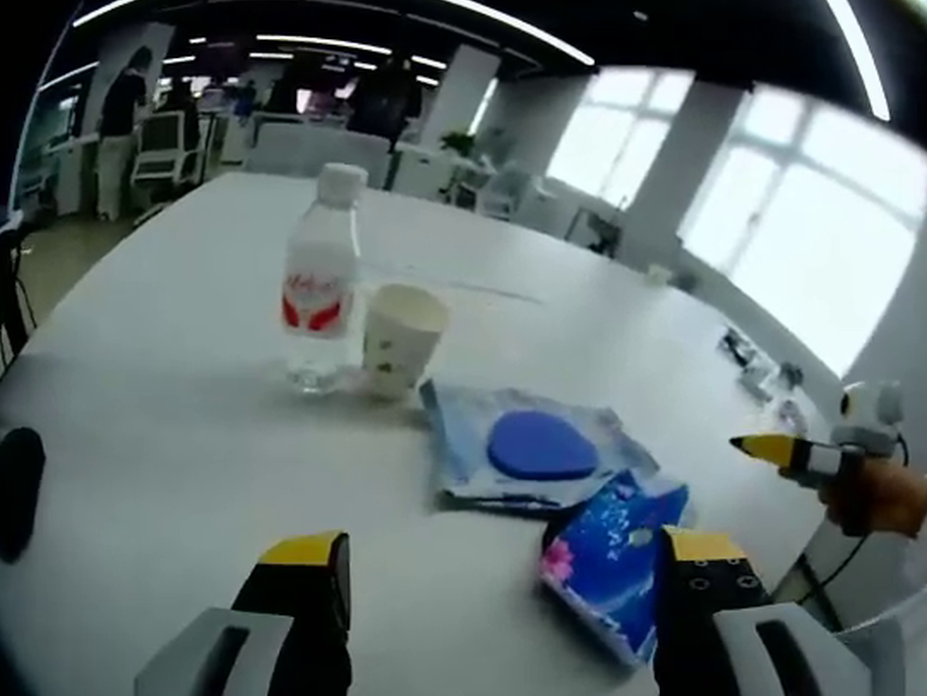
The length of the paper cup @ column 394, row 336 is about 10 cm.
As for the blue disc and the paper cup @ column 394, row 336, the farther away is the blue disc.
